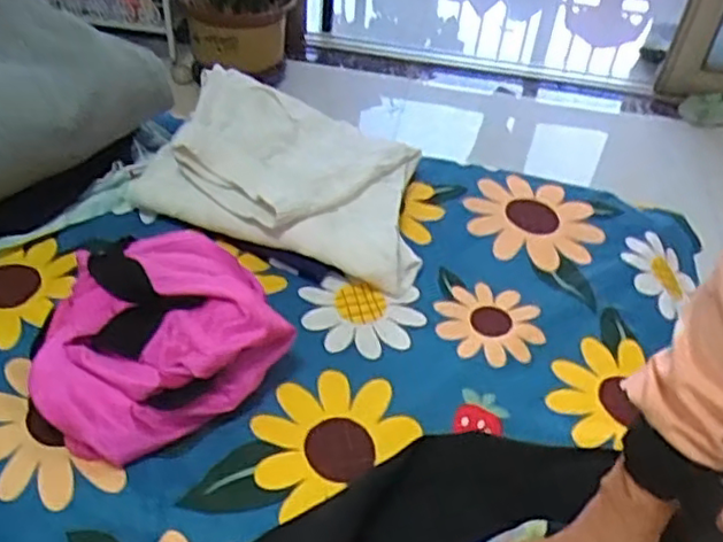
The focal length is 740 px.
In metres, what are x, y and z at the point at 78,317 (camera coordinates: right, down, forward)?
(-0.244, 0.040, 0.630)

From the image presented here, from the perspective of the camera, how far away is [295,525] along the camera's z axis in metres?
0.558

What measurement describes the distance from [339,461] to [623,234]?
464 mm

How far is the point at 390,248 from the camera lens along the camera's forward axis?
777 millimetres

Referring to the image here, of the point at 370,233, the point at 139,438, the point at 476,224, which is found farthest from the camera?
the point at 476,224

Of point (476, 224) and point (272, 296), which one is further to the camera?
point (476, 224)

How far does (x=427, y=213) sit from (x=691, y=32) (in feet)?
5.479

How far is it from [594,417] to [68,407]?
0.454 metres

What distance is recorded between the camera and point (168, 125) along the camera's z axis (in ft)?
3.155

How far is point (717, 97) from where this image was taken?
2.245 m

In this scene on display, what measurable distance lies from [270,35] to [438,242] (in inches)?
59.01

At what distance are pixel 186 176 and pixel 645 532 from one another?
0.583 m

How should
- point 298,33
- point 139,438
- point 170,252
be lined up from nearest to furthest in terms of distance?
point 139,438
point 170,252
point 298,33

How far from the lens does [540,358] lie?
721 millimetres

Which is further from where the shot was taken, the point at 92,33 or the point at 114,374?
the point at 92,33

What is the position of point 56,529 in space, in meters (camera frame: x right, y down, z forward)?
(-0.235, 0.200, 0.564)

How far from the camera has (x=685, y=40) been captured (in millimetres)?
2169

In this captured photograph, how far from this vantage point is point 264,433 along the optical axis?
2.093ft

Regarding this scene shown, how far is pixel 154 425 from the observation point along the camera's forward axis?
0.600 meters

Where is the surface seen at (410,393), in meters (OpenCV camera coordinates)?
(0.045, 0.111, 0.673)

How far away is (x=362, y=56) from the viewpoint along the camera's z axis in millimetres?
2492

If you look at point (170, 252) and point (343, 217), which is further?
point (343, 217)

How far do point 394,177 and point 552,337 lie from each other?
0.248 metres
